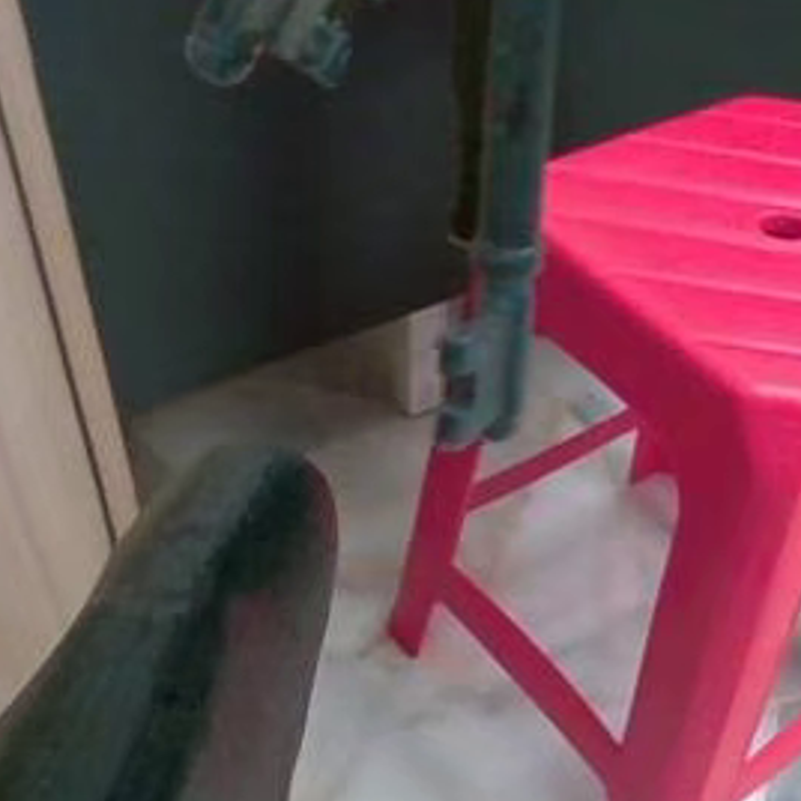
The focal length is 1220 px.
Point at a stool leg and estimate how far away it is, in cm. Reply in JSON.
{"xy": [745, 560], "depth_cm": 64.5}
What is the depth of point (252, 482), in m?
0.094
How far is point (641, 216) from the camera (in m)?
0.707
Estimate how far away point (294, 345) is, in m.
0.915
